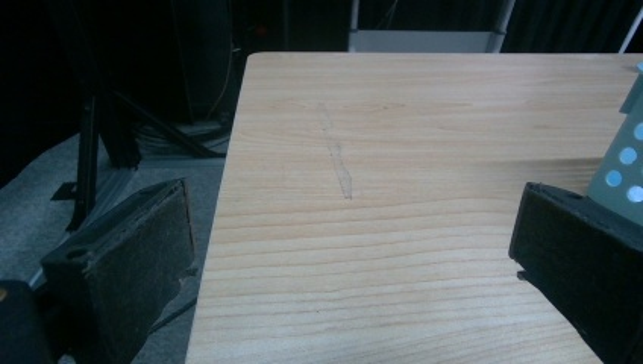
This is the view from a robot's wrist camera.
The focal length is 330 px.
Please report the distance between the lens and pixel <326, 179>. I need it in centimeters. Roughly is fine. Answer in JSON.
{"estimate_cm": 25}

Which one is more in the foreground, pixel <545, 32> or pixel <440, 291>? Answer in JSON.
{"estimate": "pixel <440, 291>"}

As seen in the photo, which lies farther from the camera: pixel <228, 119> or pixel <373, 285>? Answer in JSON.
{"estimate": "pixel <228, 119>"}

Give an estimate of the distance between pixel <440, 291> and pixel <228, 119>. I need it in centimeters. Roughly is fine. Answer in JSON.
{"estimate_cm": 148}

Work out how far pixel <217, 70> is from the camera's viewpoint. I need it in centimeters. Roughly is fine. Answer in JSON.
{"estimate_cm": 140}

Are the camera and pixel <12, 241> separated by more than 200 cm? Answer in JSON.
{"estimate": false}

